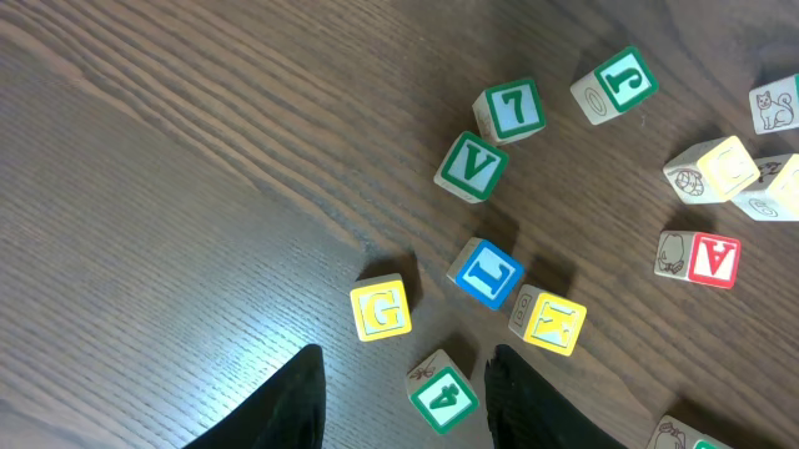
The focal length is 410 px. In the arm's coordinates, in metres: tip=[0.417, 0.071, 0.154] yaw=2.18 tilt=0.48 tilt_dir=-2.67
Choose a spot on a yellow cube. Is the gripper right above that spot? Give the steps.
Yellow cube: at (378, 298)
Where the gripper would land: (383, 289)
Offset right in the image ≈ -0.002 m
Offset up in the image ≈ -0.005 m
Image right, in the arm's axes = (cos(yaw), sin(yaw)) = (cos(2.18), sin(2.18)) = (-0.572, 0.820)
Image up, in the arm's axes = (-sin(yaw), cos(yaw)) = (-0.820, -0.572)
Move = offset right × image right + offset up × image up = -0.002 × (-0.572, 0.820) + (-0.005) × (-0.820, -0.572) = (0.005, 0.001) m
Target = tip + move = (0.417, 0.071) + (0.005, 0.001) = (0.422, 0.072) m
Length of the move = √(0.005² + 0.001²) = 0.005 m
Lined up (within 0.02 m)? 0.005 < 0.02, so yes
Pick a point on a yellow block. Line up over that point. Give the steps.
Yellow block: at (558, 313)
Where the gripper would land: (383, 289)
Offset right in the image ≈ 0.100 m
Offset up in the image ≈ -0.014 m
Image right, in the arm's axes = (cos(yaw), sin(yaw)) = (cos(2.18), sin(2.18)) = (-0.572, 0.820)
Image up, in the arm's axes = (-sin(yaw), cos(yaw)) = (-0.820, -0.572)
Move = offset right × image right + offset up × image up = 0.100 × (-0.572, 0.820) + (-0.014) × (-0.820, -0.572) = (-0.046, 0.090) m
Target = tip + move = (0.417, 0.071) + (-0.046, 0.090) = (0.371, 0.161) m
Length of the move = √((-0.046)² + 0.090²) = 0.101 m
Lined up to begin with (within 0.02 m)? 0.101 ≥ 0.02, so no
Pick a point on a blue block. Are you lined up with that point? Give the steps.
Blue block: at (490, 275)
Where the gripper would land: (383, 289)
Offset right in the image ≈ 0.060 m
Offset up in the image ≈ 0.009 m
Image right, in the arm's axes = (cos(yaw), sin(yaw)) = (cos(2.18), sin(2.18)) = (-0.572, 0.820)
Image up, in the arm's axes = (-sin(yaw), cos(yaw)) = (-0.820, -0.572)
Move = offset right × image right + offset up × image up = 0.060 × (-0.572, 0.820) + 0.009 × (-0.820, -0.572) = (-0.042, 0.044) m
Target = tip + move = (0.417, 0.071) + (-0.042, 0.044) = (0.375, 0.115) m
Length of the move = √((-0.042)² + 0.044²) = 0.061 m
Lined up (within 0.02 m)? 0.061 ≥ 0.02, so no
